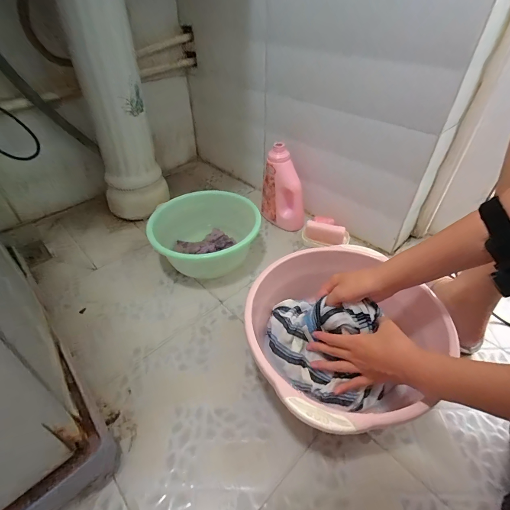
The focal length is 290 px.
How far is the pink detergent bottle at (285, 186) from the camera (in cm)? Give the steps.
Edge pixels: (283, 142), (283, 229)
True size ≈ 23.9 cm
Size in the image = 229 - 142 = 87 px
Distance = focal length * true size / size in the image = 290 * 23.9 / 87 = 79.7 cm
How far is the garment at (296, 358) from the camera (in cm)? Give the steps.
Edge pixels: (266, 329), (377, 329)
True size ≈ 18.1 cm
Size in the image = 377 - 266 = 111 px
Distance = focal length * true size / size in the image = 290 * 18.1 / 111 = 47.3 cm
